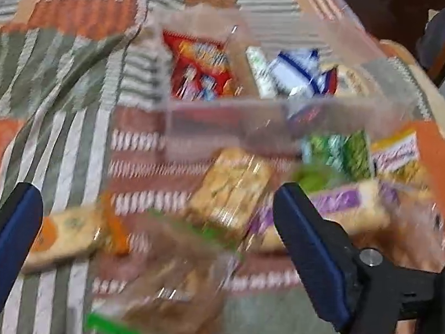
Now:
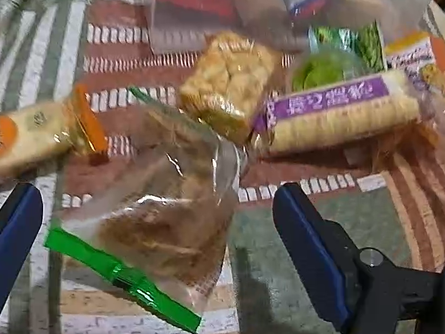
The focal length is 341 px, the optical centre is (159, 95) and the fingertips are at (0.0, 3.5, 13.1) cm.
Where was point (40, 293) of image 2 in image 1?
out of view
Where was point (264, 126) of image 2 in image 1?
[257, 230]
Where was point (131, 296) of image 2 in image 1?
out of view
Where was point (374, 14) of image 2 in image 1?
[364, 117]
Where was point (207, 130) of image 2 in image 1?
[208, 241]
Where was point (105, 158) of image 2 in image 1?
[127, 252]
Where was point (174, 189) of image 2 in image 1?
[182, 286]
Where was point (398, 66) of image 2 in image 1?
[382, 165]
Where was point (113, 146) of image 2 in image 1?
[133, 243]
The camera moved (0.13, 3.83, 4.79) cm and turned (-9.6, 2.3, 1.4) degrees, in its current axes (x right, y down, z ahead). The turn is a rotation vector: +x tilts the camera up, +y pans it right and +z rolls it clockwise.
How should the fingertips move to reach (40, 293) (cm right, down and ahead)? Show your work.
Match in image 1: out of view, so can't triangulate
Estimated depth ≈ 14.2 cm
Right of the camera ≈ -5.9 cm
Down from the camera ≈ 9.8 cm
Offset = (right, down, depth) - fingertips = (-5.9, 9.8, 14.2) - (0.0, 3.5, 13.1) = (-5.9, 6.3, 1.1) cm
Is that point where the fingertips would close? no
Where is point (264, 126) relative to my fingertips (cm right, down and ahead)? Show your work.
Match in image 1: (257, 230)
Lens distortion: too large to triangulate
Estimated depth ≈ 19.1 cm
Right of the camera ≈ 6.1 cm
Down from the camera ≈ 1.8 cm
Offset = (right, down, depth) - fingertips = (6.1, 1.8, 19.1) - (0.0, 3.5, 13.1) = (6.1, -1.7, 6.0) cm
Is that point where the fingertips would close? no
